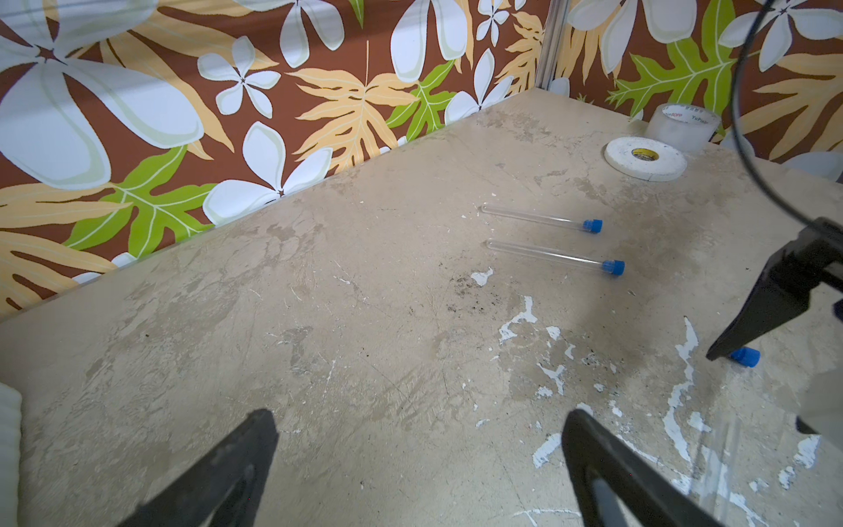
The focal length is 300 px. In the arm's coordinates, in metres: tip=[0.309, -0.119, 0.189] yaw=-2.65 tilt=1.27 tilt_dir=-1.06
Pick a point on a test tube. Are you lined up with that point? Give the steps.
Test tube: at (610, 266)
Spot straight below the gripper: (433, 516)
Gap right in the image ≈ 0.217 m
Gap up in the image ≈ 0.214 m
Image right, in the arm's axes = (cos(yaw), sin(yaw)) = (cos(-2.65), sin(-2.65)) = (-0.882, -0.472)
Image up, in the arm's axes = (-sin(yaw), cos(yaw)) = (0.472, -0.882)
Move = gap right × image right + gap up × image up = 0.217 × (-0.882, -0.472) + 0.214 × (0.472, -0.882) = (-0.090, -0.291) m
Goal = tip + move = (0.309, -0.119) + (-0.090, -0.291) = (0.219, -0.410) m
Length of the move = √((-0.090)² + (-0.291)²) = 0.305 m
Lined up (within 0.02 m)? 0.305 ≥ 0.02, so no
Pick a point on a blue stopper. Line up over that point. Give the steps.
Blue stopper: at (592, 225)
Spot straight below the gripper: (433, 516)
Gap right in the image ≈ 0.224 m
Gap up in the image ≈ 0.283 m
Image right, in the arm's axes = (cos(yaw), sin(yaw)) = (cos(-2.65), sin(-2.65)) = (-0.882, -0.472)
Image up, in the arm's axes = (-sin(yaw), cos(yaw)) = (0.472, -0.882)
Move = gap right × image right + gap up × image up = 0.224 × (-0.882, -0.472) + 0.283 × (0.472, -0.882) = (-0.064, -0.355) m
Goal = tip + move = (0.309, -0.119) + (-0.064, -0.355) = (0.245, -0.474) m
Length of the move = √((-0.064)² + (-0.355)²) = 0.361 m
Lined up before moving (within 0.02 m)? 0.361 ≥ 0.02, so no
